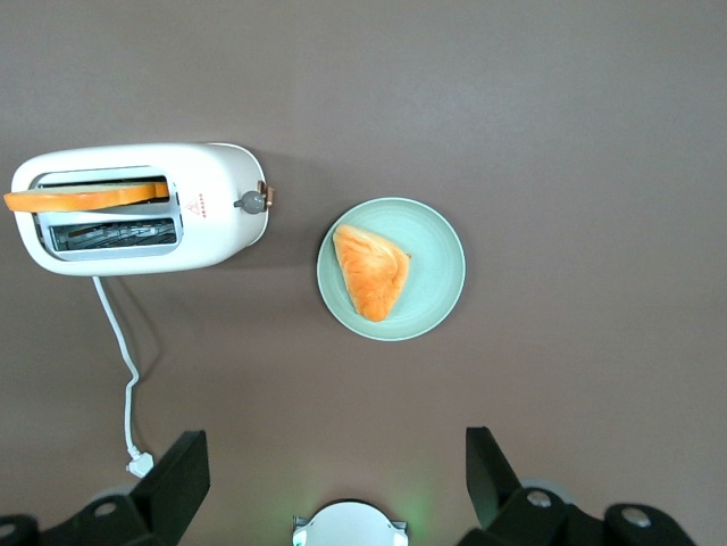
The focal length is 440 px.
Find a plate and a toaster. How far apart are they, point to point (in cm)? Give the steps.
Plate: pixel (407, 222), depth ~ 59.2 cm
Toaster: pixel (208, 213), depth ~ 43.7 cm
Difference across the image ~ 21.3 cm
Depth difference = 59.2 - 43.7 = 15.5 cm
Distance = sqrt(difference across the image**2 + depth difference**2) = sqrt(21.3**2 + 15.5**2) = 26.3 cm
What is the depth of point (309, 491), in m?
0.70
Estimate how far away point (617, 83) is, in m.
0.55
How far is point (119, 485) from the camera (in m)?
0.70
